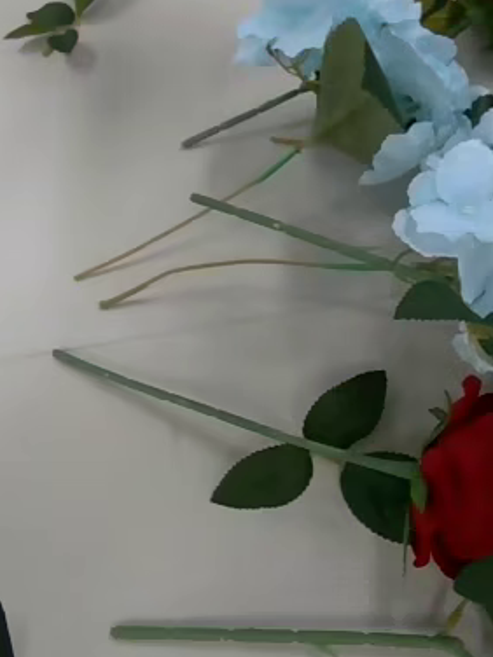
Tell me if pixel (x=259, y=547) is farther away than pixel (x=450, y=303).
Yep.
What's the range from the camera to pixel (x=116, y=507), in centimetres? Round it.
Roughly 40 centimetres.
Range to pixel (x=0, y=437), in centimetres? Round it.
That's 44 centimetres.
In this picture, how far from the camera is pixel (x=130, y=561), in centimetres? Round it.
Pixel (x=130, y=561) sits about 38 centimetres away.
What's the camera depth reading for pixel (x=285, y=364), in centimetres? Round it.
41 centimetres, roughly.
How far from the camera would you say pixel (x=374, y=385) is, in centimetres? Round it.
It's about 37 centimetres away.
